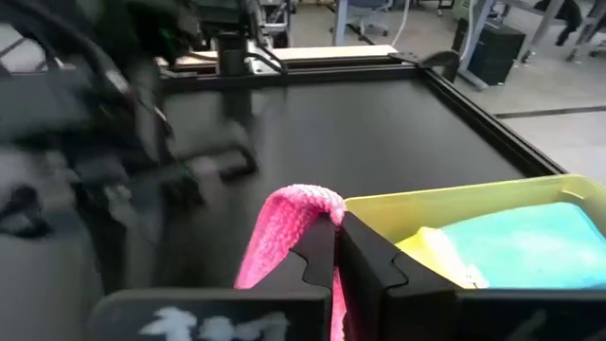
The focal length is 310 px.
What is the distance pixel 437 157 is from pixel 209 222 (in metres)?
0.30

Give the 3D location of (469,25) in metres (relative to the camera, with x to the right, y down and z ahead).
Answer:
(1.258, -1.123, 2.331)

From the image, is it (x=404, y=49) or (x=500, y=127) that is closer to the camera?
(x=500, y=127)

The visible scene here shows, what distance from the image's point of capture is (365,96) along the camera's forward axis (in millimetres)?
528

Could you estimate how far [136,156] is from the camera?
0.19 meters

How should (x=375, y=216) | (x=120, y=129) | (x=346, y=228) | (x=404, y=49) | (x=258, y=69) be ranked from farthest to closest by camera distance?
(x=404, y=49) → (x=258, y=69) → (x=375, y=216) → (x=120, y=129) → (x=346, y=228)

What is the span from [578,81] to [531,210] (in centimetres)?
316.5

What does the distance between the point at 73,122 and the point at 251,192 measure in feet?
0.64

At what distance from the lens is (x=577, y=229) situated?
0.26m

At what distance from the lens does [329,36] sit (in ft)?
9.83

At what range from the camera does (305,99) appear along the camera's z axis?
0.51 m

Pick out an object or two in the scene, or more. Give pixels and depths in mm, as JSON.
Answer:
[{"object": "pink towel", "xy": [302, 205], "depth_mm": 106}]

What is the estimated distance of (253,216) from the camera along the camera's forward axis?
12.45 inches

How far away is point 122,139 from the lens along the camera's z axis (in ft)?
0.62

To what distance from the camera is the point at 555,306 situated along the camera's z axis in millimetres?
35

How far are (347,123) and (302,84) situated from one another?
0.14 m

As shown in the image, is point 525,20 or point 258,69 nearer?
point 258,69

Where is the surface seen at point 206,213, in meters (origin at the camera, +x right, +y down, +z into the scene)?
(-0.100, 0.043, 0.316)
